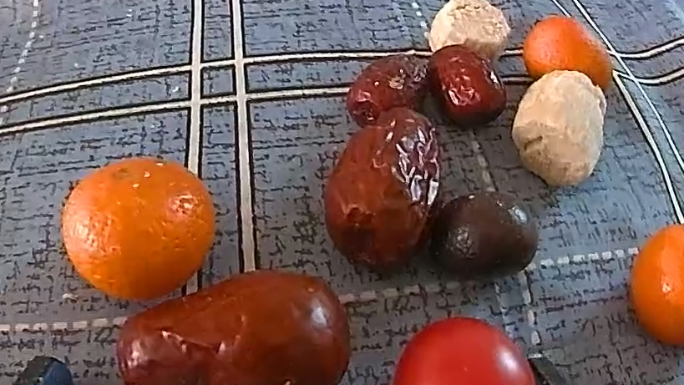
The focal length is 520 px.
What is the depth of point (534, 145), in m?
0.133
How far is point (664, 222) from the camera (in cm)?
13.2
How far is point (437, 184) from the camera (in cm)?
11.9
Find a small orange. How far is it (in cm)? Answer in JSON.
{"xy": [568, 50], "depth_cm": 14.1}
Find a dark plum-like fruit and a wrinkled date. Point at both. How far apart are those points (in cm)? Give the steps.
Dark plum-like fruit: at (484, 234), depth: about 11.2 cm
Wrinkled date: at (384, 190), depth: about 11.2 cm
Difference in the image plane: about 2.6 cm
Depth difference = 11.2 - 11.2 = 0.0 cm
Distance = sqrt(difference in the image plane^2 + depth difference^2) = sqrt(2.6^2 + 0.0^2) = 2.6 cm
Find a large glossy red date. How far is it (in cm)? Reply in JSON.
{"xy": [234, 342], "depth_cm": 9.1}
